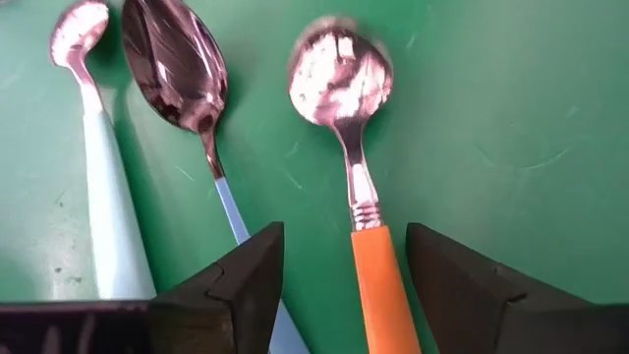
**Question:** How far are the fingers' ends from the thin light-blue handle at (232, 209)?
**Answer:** 4.8 centimetres

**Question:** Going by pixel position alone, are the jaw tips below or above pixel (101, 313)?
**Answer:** above

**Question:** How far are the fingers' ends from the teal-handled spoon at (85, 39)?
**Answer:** 17.0 centimetres

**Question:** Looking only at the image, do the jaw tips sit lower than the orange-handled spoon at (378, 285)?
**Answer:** no

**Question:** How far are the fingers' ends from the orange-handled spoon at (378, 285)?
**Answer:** 1.9 centimetres

